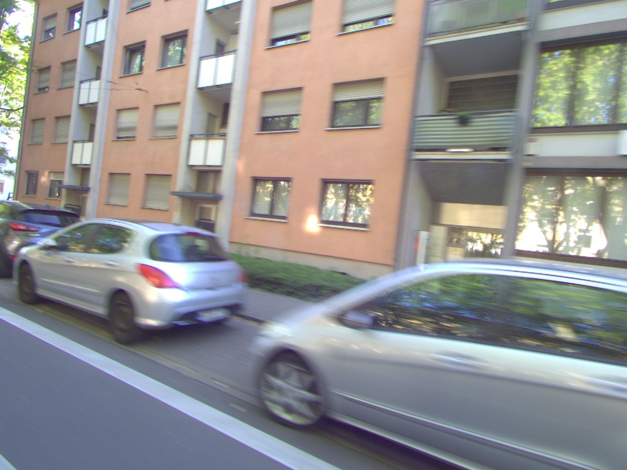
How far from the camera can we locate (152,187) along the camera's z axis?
16.7 metres

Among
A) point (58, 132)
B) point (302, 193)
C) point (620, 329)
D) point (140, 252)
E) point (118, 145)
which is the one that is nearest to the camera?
point (620, 329)

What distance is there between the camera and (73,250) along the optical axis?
5.69 m

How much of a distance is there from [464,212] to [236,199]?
25.0 feet

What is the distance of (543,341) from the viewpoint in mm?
3586

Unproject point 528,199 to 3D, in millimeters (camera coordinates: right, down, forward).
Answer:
(5197, -834, 9298)

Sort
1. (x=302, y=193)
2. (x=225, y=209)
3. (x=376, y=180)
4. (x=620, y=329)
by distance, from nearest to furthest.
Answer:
(x=620, y=329)
(x=376, y=180)
(x=302, y=193)
(x=225, y=209)

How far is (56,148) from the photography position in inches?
834

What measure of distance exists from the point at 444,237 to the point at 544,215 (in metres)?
2.75

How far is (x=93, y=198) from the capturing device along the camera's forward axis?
1851 cm

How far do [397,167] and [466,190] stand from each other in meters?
1.93

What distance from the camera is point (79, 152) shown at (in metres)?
19.4

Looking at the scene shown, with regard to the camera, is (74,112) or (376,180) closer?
(376,180)

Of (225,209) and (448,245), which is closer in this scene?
(448,245)

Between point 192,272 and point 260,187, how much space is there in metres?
9.24

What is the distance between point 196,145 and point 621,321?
558 inches

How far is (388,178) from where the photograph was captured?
10817 mm

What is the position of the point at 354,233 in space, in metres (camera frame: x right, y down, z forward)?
(1.21, -0.04, 11.26)

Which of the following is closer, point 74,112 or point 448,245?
point 448,245

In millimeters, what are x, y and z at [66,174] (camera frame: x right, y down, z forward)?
(-12446, -2940, 19856)

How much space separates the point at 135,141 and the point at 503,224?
15.4 metres

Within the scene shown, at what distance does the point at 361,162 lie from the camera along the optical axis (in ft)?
37.1

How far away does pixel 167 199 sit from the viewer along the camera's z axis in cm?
1617
